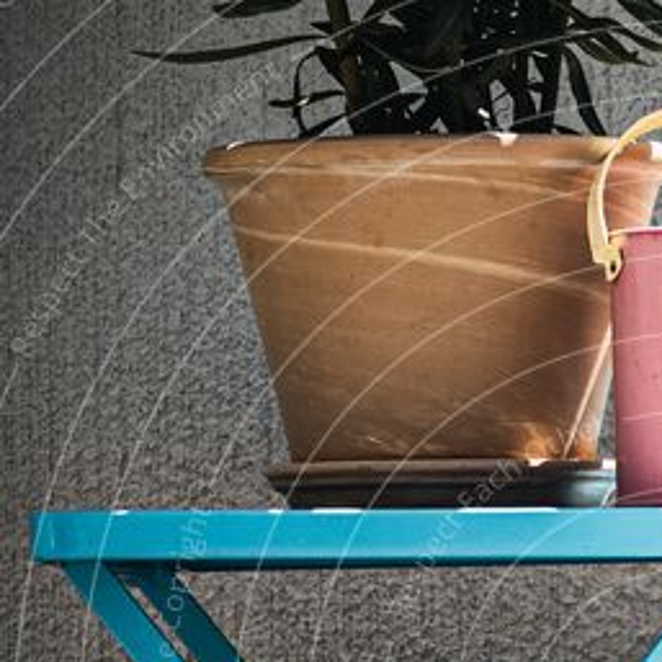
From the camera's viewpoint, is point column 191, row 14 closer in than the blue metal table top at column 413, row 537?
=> No
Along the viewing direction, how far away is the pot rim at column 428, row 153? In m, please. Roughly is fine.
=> 2.19
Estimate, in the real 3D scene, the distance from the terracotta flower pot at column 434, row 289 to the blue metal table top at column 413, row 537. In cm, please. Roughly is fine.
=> 15
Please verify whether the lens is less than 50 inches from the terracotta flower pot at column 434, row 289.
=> No
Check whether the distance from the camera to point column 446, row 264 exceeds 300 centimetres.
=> No
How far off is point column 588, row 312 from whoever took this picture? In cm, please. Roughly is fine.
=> 226
